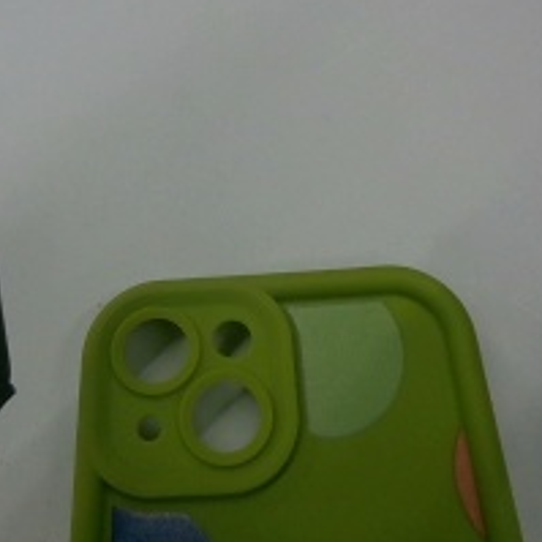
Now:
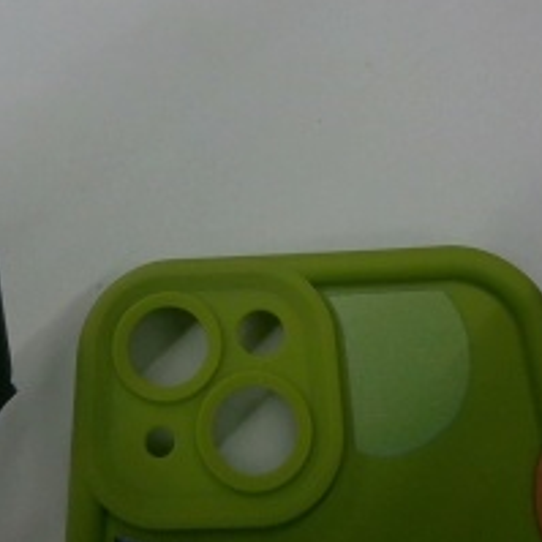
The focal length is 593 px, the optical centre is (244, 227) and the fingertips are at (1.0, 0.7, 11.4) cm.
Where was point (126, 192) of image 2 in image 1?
[123, 224]
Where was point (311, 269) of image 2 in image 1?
[274, 286]
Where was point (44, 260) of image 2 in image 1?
[55, 282]
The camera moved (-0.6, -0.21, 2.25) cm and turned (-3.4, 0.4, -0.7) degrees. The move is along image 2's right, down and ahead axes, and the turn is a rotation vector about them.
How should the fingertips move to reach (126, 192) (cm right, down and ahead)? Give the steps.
In image 1: (123, 224)
Lens distortion: small
Corrected for the turn = (123, 224) rotated by (3.4, -0.4, 0.7) degrees = (119, 187)
Parallax in x = 119 - 126 = -7 px, too small to triangulate
Depth: about 12.5 cm
Right of the camera = (x - centre x) * depth / focal length = (126 - 244) * 12.5 / 593 = -2.5 cm
Down from the camera = (y - centre y) * depth / focal length = (192 - 227) * 12.5 / 593 = -0.7 cm
From the fingertips = (right, down, depth) - fingertips = (-2.5, -0.7, 12.5) - (1.0, 0.7, 11.4) = (-3.5, -1.4, 1.1) cm
Between the fingers? no
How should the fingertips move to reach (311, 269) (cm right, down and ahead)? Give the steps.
In image 1: (274, 286)
Lens distortion: small
Corrected for the turn = (274, 286) rotated by (3.4, -0.4, 0.7) degrees = (269, 251)
Parallax in x = 269 - 311 = -42 px
Pixels from centre = 269 - 244 = 25 px
Depth = (focal length * move right - pixels from centre * move ahead) / parallax = (593 * (-0.6) - 25 * 2.25) / (-42) = (-355.8 - 56.25) / (-42) = -412.05 / (-42) = 9.8 cm
Right of the camera = (x - centre x) * depth / focal length = (311 - 244) * 9.8 / 593 = 1.1 cm
Down from the camera = (y - centre y) * depth / focal length = (269 - 227) * 9.8 / 593 = 0.7 cm
From the fingertips = (right, down, depth) - fingertips = (1.1, 0.7, 9.8) - (1.0, 0.7, 11.4) = (0.1, 0.0, -1.6) cm
Between the fingers? yes
